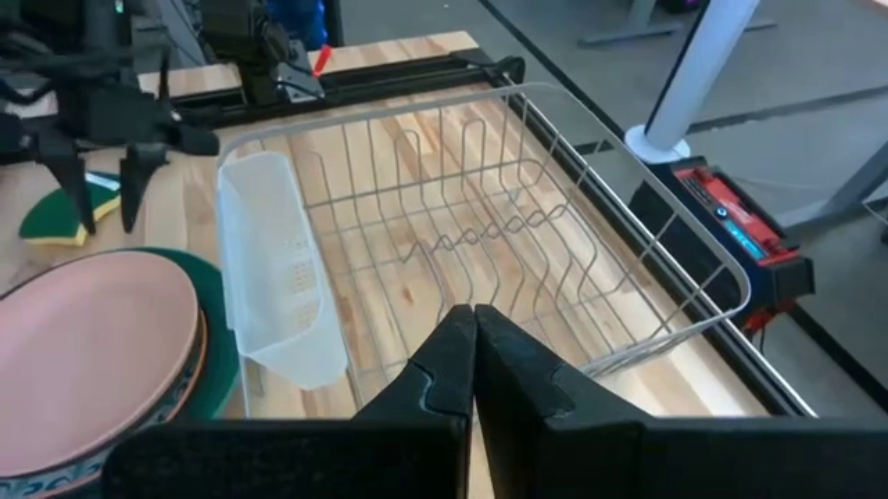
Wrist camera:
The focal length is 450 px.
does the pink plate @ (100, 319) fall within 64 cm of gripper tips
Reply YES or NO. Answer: YES
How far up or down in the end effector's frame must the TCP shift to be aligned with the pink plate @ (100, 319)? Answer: 15.1 cm down
